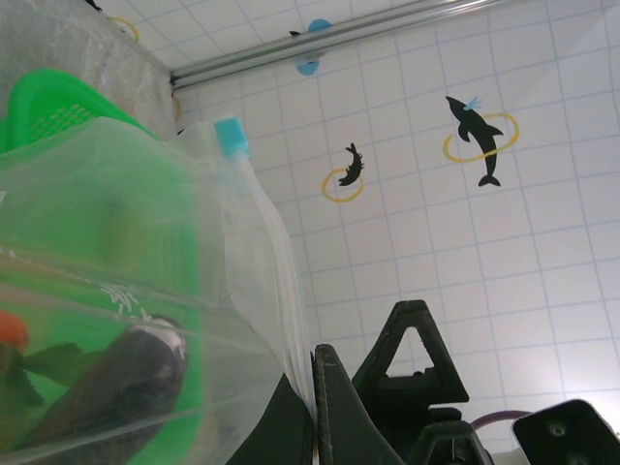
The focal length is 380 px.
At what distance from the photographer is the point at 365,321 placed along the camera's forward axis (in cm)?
72.7

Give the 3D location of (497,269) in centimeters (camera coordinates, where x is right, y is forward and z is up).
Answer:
(34.3, 68.6, -6.4)

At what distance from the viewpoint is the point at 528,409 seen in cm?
66.9

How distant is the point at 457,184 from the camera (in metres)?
0.704

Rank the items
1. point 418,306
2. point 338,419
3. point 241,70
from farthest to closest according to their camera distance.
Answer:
point 241,70, point 418,306, point 338,419

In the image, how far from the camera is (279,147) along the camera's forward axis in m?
0.771

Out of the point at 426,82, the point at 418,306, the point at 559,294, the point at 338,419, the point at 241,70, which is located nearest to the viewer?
the point at 338,419

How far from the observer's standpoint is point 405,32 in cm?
72.8

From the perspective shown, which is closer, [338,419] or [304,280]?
[338,419]

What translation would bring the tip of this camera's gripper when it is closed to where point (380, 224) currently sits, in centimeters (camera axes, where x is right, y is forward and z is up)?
(13.5, 63.3, 5.2)

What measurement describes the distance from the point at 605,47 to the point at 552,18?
104 millimetres

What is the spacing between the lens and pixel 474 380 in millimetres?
687

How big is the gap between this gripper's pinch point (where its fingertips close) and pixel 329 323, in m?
0.660

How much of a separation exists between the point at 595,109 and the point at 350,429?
82.4 centimetres

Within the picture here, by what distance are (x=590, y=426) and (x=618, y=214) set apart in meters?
0.624

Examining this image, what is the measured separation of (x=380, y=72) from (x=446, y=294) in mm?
443

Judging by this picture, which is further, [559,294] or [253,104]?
[253,104]

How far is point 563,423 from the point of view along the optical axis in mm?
196

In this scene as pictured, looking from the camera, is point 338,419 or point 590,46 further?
point 590,46

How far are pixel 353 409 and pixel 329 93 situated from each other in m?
0.758

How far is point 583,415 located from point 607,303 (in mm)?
593

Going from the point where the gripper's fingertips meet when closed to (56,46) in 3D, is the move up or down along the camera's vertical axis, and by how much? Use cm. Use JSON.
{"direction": "up", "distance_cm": 26.7}

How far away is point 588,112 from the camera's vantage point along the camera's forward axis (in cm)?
66.6

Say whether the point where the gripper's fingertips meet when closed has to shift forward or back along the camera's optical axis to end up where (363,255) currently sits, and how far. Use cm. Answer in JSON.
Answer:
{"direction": "forward", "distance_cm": 63.7}

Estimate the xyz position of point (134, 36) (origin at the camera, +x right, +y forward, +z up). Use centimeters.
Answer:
(-30.7, 66.1, 34.8)

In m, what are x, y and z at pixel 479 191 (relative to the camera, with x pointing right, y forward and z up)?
(0.313, 0.697, 0.079)

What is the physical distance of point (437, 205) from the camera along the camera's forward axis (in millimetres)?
710
